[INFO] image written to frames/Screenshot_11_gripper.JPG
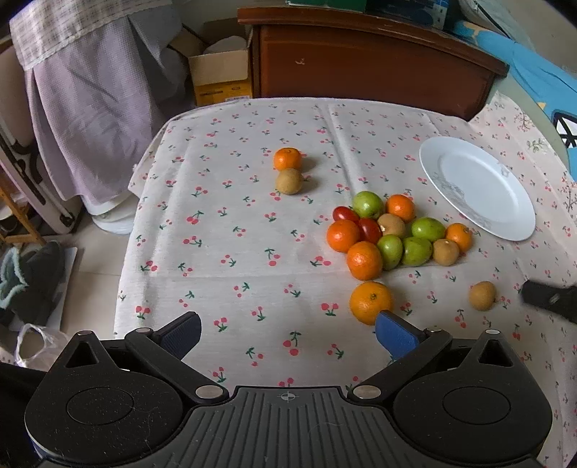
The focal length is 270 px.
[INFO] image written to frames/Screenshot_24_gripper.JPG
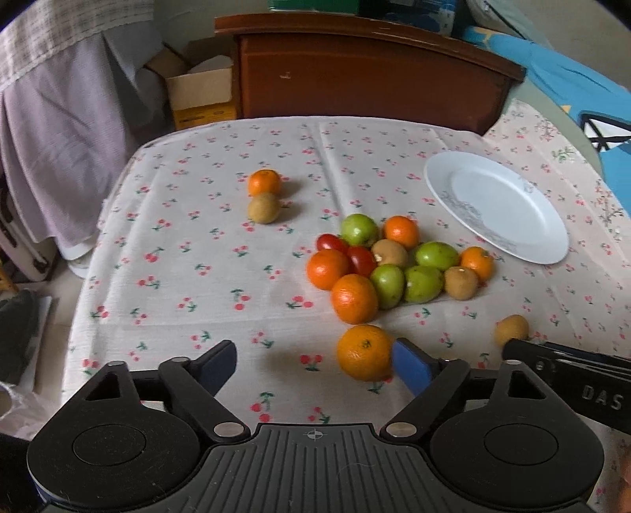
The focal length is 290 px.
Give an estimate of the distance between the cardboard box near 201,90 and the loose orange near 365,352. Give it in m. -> 0.532 m
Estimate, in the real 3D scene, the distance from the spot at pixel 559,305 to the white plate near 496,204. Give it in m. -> 0.145 m
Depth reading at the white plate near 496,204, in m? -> 0.301 m
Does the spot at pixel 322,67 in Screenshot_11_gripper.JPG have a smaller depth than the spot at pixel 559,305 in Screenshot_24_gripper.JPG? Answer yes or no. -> no
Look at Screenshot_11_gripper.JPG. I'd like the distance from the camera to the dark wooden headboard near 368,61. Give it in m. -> 0.350 m
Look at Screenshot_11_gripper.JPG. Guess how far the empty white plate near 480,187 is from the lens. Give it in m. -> 0.306 m
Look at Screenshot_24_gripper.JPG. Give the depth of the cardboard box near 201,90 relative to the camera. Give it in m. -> 0.440 m
